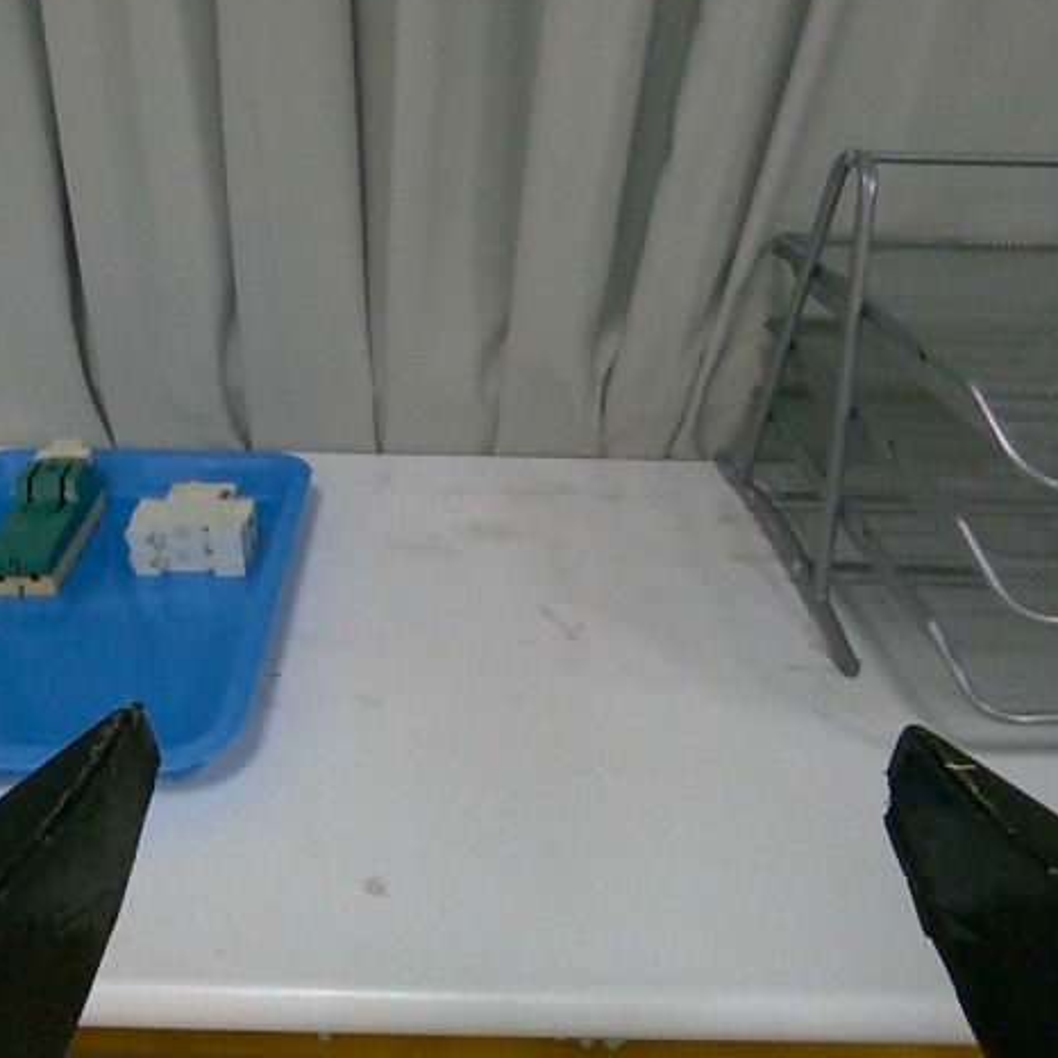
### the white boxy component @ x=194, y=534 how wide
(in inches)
3.2

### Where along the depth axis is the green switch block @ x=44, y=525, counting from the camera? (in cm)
60.3

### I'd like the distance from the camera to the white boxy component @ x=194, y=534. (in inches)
23.2

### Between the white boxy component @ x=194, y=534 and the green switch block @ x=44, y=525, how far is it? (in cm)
10.6

